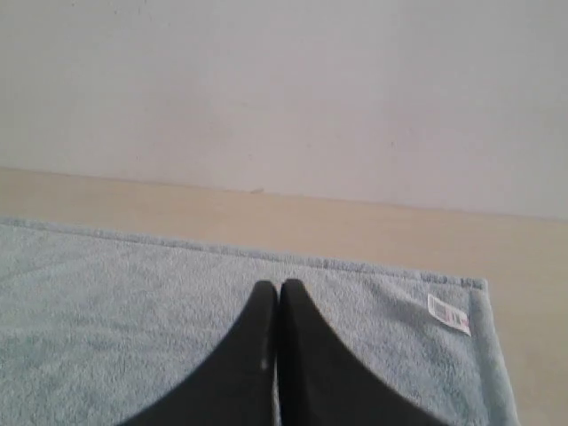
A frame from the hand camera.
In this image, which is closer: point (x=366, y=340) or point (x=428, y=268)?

point (x=366, y=340)

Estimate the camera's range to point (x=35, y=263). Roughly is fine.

53 cm

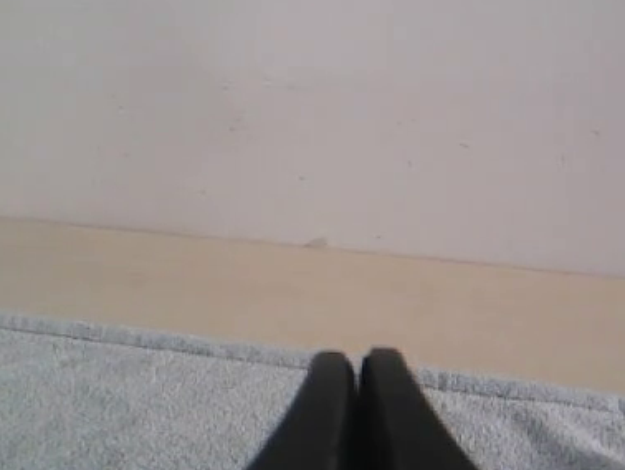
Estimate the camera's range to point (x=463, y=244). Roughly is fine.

69 cm

